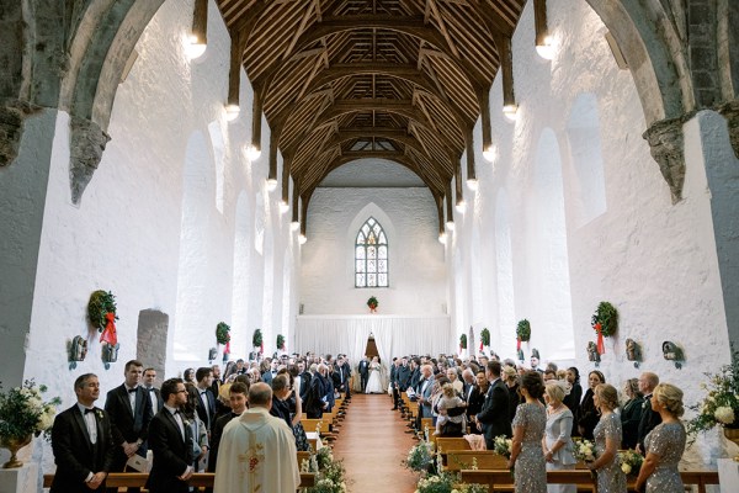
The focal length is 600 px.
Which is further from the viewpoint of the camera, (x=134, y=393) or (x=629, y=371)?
(x=629, y=371)

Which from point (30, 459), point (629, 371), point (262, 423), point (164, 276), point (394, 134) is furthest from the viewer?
point (394, 134)

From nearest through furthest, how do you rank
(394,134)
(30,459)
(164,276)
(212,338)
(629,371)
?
1. (30,459)
2. (629,371)
3. (164,276)
4. (212,338)
5. (394,134)

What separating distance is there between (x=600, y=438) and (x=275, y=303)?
13.9m

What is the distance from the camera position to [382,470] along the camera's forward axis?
26.3 feet

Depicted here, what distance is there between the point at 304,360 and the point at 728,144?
35.8 ft

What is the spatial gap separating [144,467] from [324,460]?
5.47 feet

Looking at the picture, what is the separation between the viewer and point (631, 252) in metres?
6.75

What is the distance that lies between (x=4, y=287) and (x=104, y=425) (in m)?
1.74

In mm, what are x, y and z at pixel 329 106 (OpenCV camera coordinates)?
(-1250, -4366, 18656)

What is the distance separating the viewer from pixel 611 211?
7.26m

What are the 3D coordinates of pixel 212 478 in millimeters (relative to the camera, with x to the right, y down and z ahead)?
(-1152, 1703, 4383)

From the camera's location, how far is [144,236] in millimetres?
7559

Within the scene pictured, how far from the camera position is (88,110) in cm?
568

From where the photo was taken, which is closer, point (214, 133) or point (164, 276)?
point (164, 276)

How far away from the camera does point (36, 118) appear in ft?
17.6

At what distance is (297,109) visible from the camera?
1709 cm

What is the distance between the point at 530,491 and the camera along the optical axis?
4.20m

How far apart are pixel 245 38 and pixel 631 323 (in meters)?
8.99

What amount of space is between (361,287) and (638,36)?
1847 centimetres

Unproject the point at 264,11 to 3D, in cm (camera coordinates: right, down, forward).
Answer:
(-210, -469, 1194)

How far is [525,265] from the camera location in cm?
1135

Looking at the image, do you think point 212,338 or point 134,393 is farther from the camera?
point 212,338
